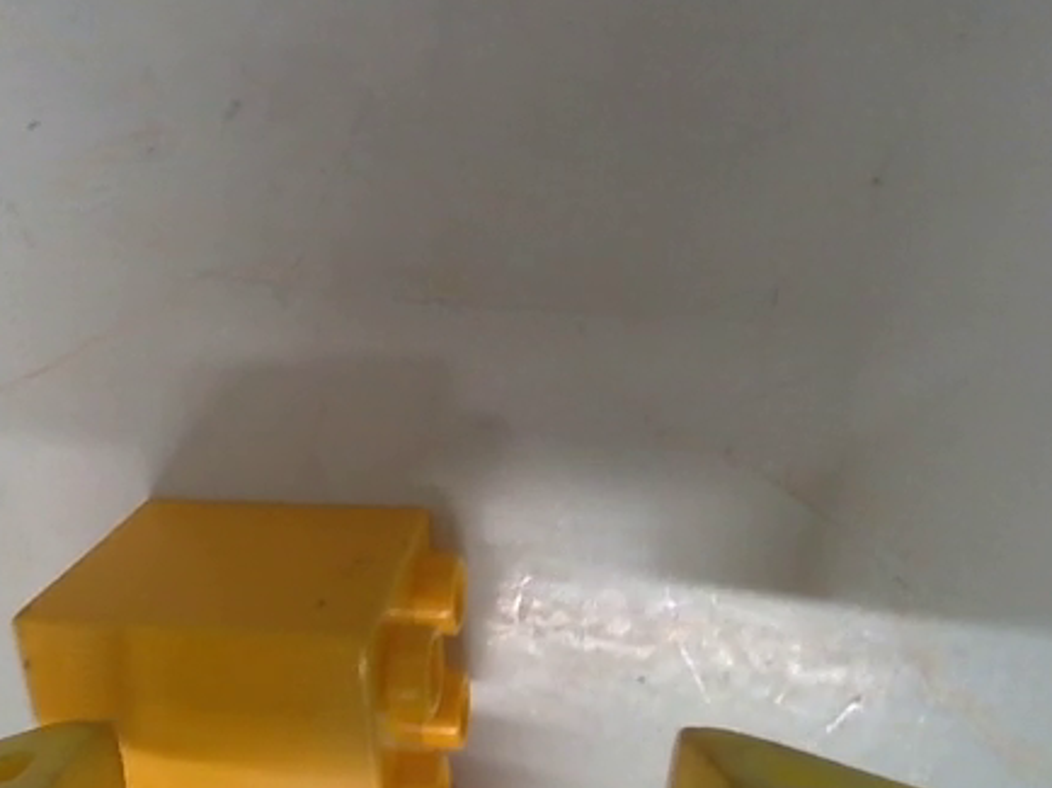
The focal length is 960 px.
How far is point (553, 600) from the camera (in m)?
0.12
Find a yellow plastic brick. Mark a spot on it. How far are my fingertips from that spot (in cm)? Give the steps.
Where the fingertips would meet: at (399, 772), depth ≈ 9.4 cm
Yellow plastic brick: at (258, 643), depth ≈ 9.2 cm
Forward = object depth - fingertip depth = 9.2 - 9.4 = -0.2 cm
Right of the fingertips ≈ -1.4 cm
Down from the fingertips ≈ -1.3 cm
Straight-line distance = sqrt(forward^2 + right^2 + down^2) = sqrt((-0.2)^2 + (-1.4)^2 + (-1.3)^2) = 1.9 cm
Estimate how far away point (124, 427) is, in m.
0.12
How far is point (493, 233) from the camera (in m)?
0.10
